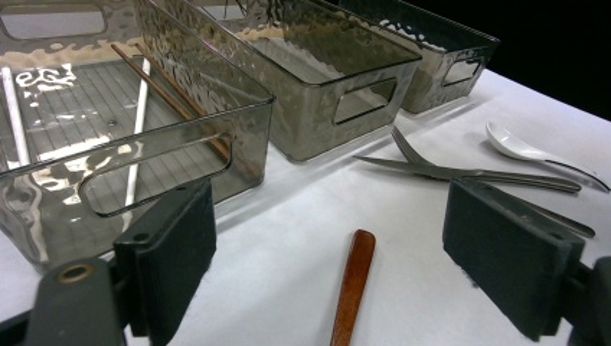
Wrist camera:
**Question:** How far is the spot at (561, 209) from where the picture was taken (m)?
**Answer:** 0.285 metres

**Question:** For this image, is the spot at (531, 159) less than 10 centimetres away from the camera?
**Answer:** no

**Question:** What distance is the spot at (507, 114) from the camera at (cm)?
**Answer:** 41.8 centimetres

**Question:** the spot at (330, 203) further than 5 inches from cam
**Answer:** yes

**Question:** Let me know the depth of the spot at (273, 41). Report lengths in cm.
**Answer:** 47.6 centimetres

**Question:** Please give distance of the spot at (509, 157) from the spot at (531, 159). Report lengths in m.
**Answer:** 0.019 metres

